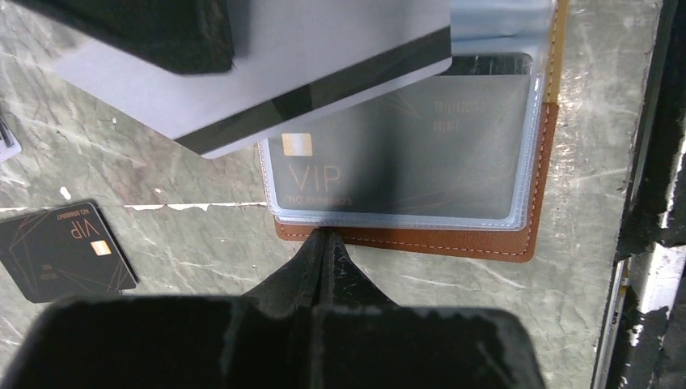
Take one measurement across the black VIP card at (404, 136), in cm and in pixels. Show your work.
Physical span ≈ 8.0 cm
Opposite edges: (281, 136), (522, 136)
Span in pixels = 522 − 281 = 241 px
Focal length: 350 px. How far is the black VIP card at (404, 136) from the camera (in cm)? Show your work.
Depth = focal length × physical span ÷ span in pixels = 350 × 8.0 ÷ 241 = 11.6 cm
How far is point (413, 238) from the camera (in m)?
0.136
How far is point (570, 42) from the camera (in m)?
0.106
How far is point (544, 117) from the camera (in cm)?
10.6
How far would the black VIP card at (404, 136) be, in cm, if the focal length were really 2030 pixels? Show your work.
Depth = focal length × physical span ÷ span in pixels = 2030 × 8.0 ÷ 241 = 67.4 cm
